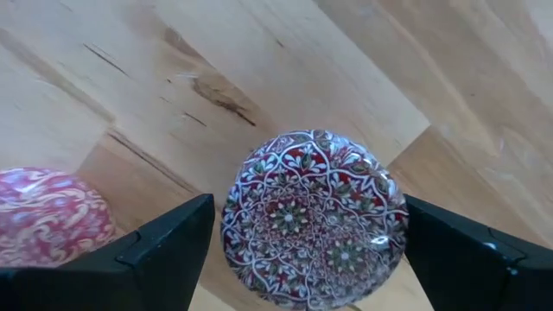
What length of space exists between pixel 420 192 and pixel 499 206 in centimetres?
3.8

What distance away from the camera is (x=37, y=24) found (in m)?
0.11

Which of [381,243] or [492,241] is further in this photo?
[381,243]

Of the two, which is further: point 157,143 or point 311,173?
point 157,143

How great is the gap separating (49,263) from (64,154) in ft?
0.17

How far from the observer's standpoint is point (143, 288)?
61mm

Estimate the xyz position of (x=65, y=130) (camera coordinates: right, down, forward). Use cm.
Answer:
(-9.4, -1.1, 12.0)

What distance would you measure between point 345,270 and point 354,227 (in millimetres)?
16

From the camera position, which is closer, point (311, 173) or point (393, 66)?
point (311, 173)

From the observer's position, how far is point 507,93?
4.49 inches

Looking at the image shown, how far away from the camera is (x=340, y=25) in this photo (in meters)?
0.11

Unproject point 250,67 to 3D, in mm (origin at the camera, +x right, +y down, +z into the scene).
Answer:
(-13, -36, 113)

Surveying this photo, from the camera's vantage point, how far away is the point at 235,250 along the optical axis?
9.0 centimetres

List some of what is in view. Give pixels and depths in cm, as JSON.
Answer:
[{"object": "round patterned tin", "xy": [315, 219], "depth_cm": 8.7}, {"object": "pink tin", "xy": [47, 215], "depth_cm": 9.6}]

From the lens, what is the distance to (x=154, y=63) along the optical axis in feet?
0.37

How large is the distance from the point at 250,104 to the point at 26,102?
0.10 meters

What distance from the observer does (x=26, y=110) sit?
0.12m

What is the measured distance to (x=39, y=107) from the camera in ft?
0.39
